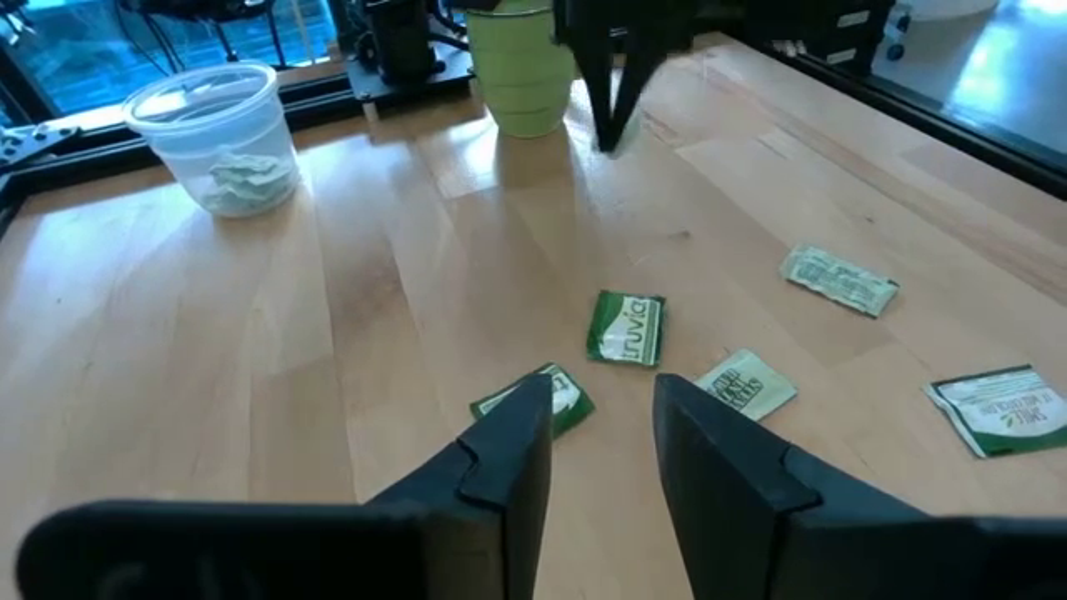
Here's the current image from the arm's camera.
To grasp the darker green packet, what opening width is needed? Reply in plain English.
Looks like 0.041 m.
